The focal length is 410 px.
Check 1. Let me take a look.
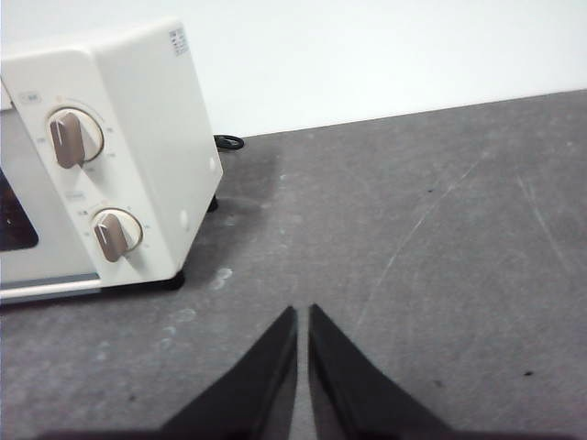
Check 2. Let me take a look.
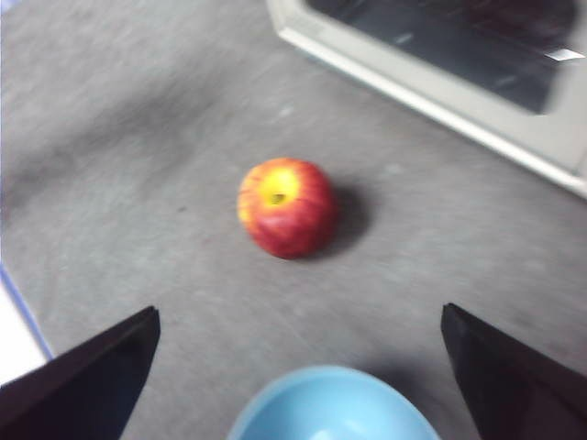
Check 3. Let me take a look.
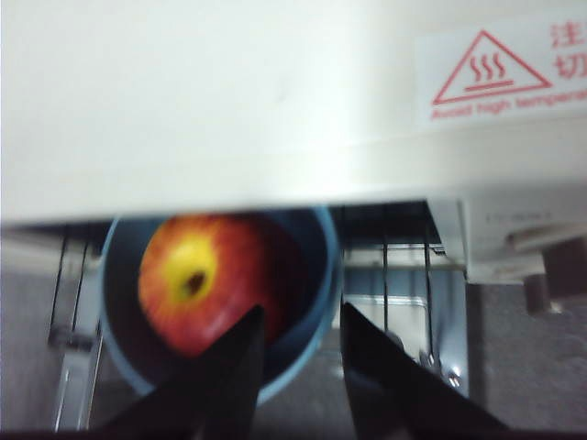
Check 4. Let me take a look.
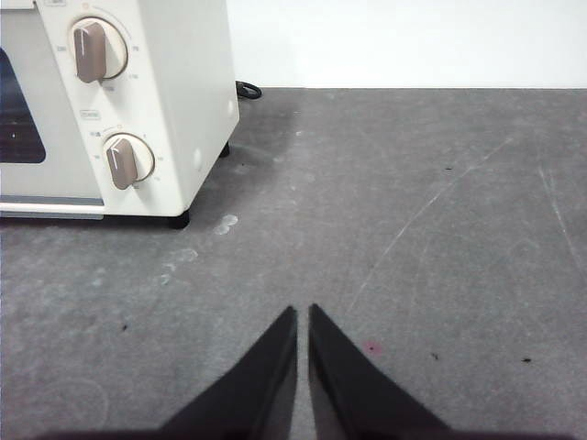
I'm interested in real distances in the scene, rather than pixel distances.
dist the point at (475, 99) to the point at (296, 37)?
0.288 metres.

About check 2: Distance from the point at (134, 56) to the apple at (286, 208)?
0.341 metres.

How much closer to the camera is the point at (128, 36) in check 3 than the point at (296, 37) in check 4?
0.520 metres.

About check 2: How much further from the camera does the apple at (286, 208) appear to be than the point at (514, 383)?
0.191 metres.

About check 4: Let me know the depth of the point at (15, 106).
0.290 metres.

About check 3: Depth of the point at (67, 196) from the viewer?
0.115 metres.

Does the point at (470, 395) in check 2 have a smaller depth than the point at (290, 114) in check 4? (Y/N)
Y.

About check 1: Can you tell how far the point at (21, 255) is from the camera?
0.332 metres.

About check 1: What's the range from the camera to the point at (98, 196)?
0.296 metres.

